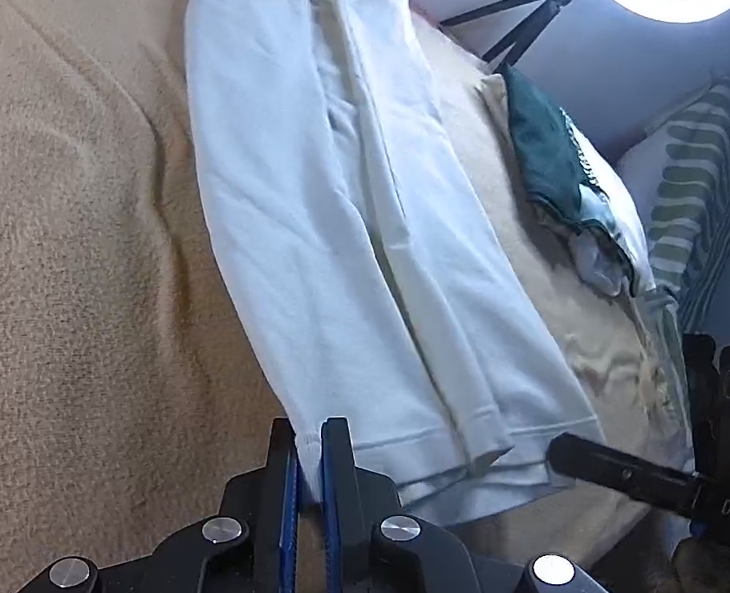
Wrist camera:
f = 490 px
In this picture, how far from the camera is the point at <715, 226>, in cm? Approx. 91.3 cm
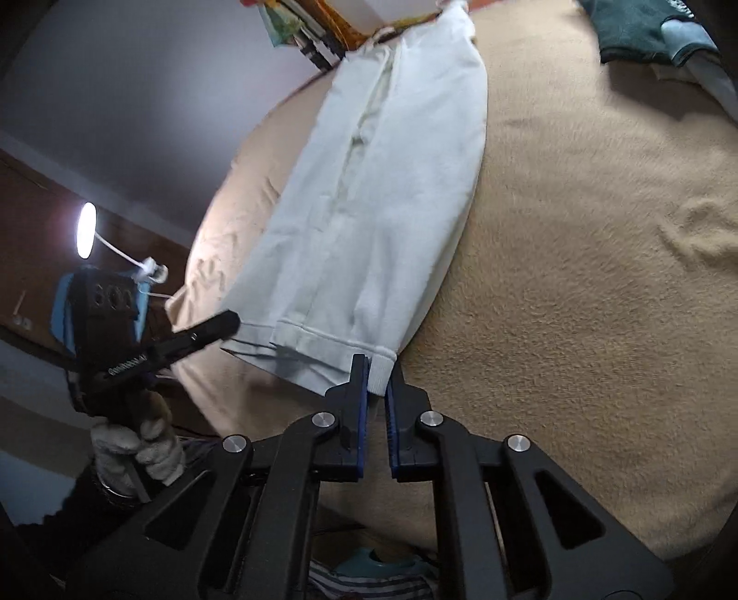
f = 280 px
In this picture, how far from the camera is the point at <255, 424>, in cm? Approx. 20.3 cm
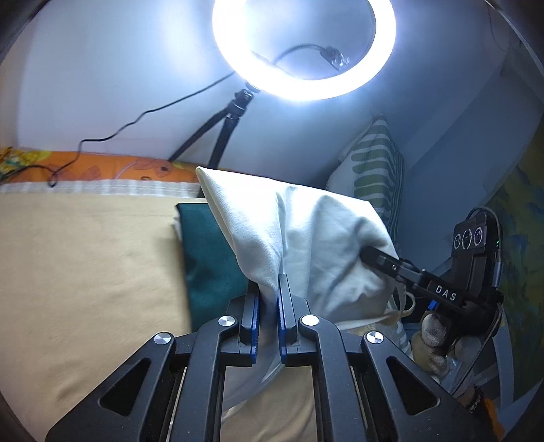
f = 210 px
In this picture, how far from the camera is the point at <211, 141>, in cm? Approx. 36.5 cm
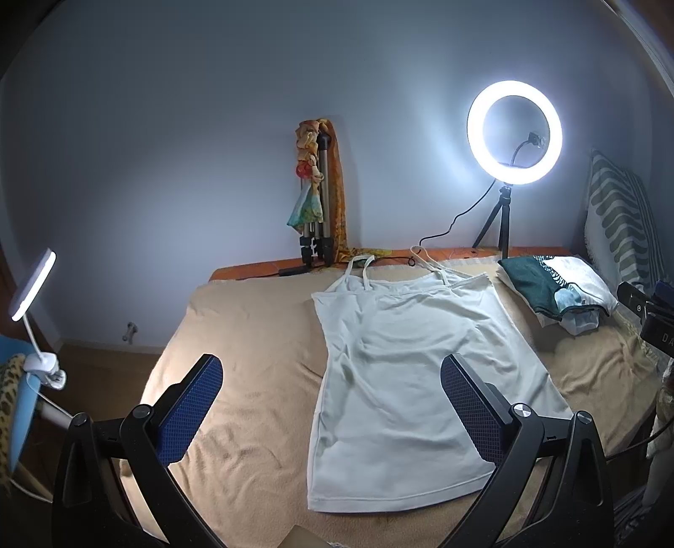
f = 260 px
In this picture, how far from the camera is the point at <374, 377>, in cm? Approx. 32.3 cm
